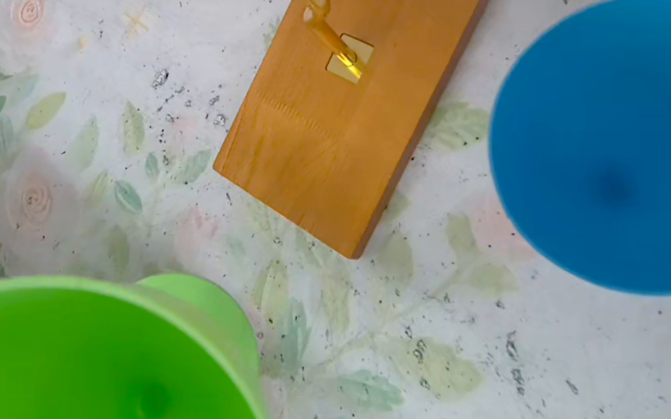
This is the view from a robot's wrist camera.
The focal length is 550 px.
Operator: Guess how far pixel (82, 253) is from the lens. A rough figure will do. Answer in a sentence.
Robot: Seen from the camera, pixel (82, 253) lies at a depth of 45 cm.
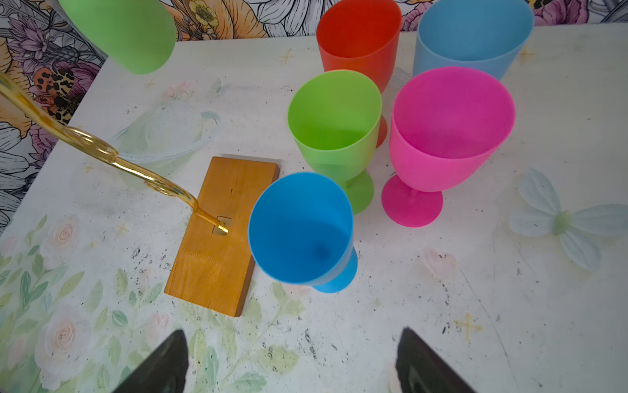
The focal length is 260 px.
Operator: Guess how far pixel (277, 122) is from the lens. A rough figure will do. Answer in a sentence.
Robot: Seen from the camera, pixel (277, 122) lies at a depth of 44 cm.
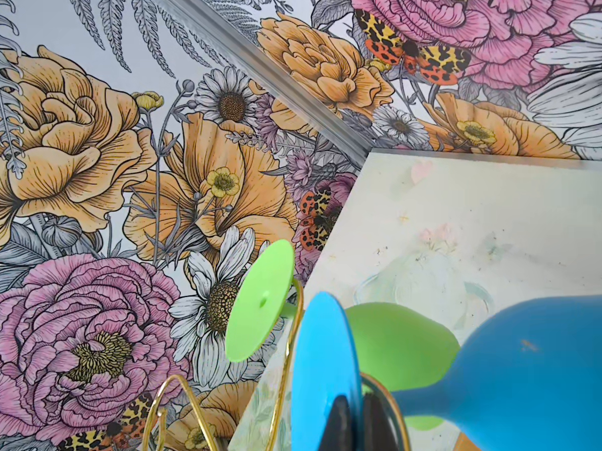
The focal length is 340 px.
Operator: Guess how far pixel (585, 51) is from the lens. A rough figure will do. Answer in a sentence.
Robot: Seen from the camera, pixel (585, 51) lies at a depth of 27 cm.
